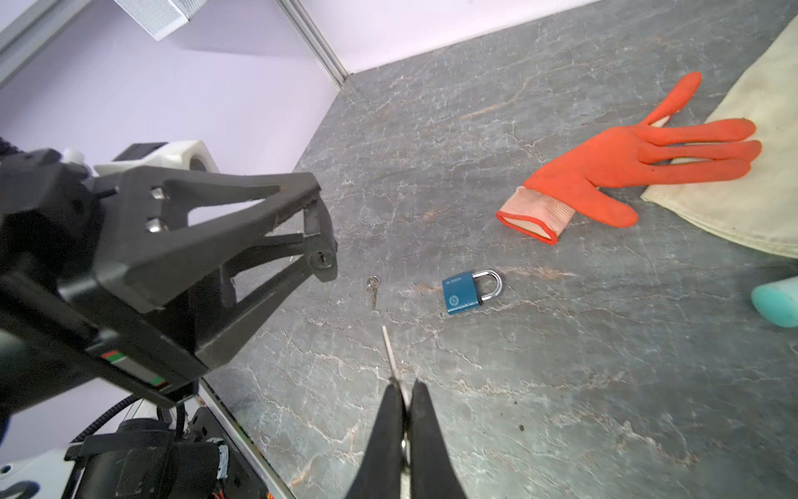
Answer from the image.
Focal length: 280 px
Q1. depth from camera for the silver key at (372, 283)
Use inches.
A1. around 15.0 inches

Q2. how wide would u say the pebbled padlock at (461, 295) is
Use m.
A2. around 0.035 meters

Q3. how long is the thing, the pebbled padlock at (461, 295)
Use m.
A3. around 0.062 meters

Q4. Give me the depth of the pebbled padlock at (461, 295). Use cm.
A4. around 29.5 centimeters

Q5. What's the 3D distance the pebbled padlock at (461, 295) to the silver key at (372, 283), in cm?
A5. around 13.5 centimeters

